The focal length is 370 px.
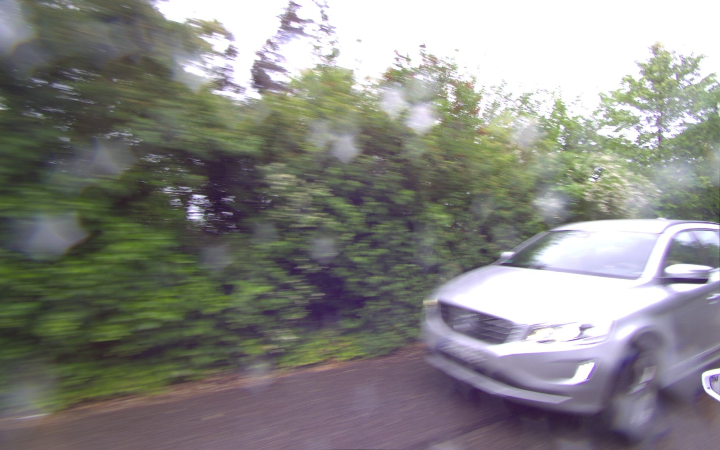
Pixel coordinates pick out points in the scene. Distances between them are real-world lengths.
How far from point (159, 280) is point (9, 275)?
1122mm

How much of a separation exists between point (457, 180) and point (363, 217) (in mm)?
1768

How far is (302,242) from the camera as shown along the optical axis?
14.1 feet

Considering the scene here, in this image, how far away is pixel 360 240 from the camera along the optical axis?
498 centimetres

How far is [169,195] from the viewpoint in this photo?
3.61m

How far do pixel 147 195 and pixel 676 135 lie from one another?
1182 centimetres

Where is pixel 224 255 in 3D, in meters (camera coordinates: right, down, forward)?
(-1.52, 0.30, 4.07)

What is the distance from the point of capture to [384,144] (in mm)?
5330

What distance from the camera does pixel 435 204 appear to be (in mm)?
5354

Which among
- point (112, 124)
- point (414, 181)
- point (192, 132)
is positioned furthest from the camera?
point (414, 181)

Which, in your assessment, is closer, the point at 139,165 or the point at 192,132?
the point at 139,165

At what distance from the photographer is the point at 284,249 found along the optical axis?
4.19 metres

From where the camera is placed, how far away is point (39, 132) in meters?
3.31

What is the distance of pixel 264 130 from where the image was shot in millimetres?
4348

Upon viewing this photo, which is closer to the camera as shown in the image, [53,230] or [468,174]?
[53,230]

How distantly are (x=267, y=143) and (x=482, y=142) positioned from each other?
365 cm

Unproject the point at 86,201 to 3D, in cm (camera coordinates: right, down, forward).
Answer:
(-248, -22, 332)

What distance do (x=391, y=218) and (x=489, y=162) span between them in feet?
6.79

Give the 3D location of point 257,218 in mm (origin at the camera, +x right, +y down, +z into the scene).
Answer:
(-1260, -112, 4430)

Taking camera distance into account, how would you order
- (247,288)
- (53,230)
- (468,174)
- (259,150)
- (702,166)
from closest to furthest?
(53,230), (247,288), (259,150), (468,174), (702,166)

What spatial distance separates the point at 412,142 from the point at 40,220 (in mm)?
3710

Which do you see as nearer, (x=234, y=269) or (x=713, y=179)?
(x=234, y=269)

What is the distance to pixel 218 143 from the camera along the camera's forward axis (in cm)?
374
